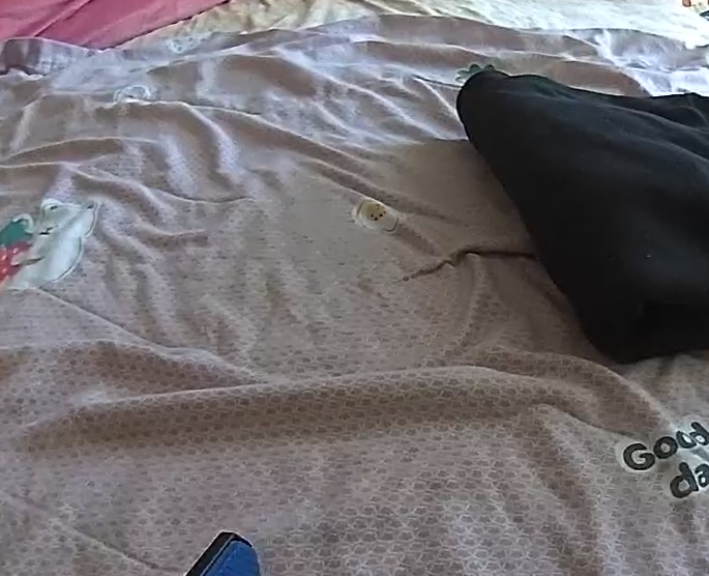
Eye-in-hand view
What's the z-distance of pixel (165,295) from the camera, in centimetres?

~32.0 centimetres

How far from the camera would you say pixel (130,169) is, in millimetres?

~424 millimetres

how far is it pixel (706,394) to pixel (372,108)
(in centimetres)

~33.8 centimetres

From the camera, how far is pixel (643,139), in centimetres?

~30.7 centimetres

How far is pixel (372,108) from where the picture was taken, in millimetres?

~486 millimetres

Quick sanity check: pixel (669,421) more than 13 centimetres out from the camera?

yes

